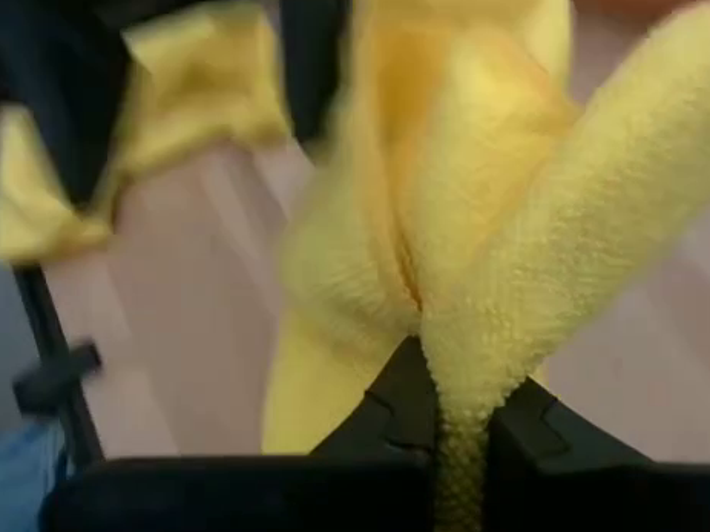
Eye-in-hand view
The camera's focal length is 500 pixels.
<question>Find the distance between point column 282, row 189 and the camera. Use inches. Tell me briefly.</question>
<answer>15.8 inches, roughly.</answer>
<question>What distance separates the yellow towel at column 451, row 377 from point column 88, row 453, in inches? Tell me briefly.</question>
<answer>Looks like 13.5 inches.</answer>
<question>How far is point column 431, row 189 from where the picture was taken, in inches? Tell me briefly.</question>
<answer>Estimated at 4.3 inches.</answer>
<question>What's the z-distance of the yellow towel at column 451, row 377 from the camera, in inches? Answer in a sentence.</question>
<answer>The yellow towel at column 451, row 377 sits about 3.4 inches away.</answer>
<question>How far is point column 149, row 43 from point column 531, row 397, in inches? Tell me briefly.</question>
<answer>Somewhere around 16.3 inches.</answer>
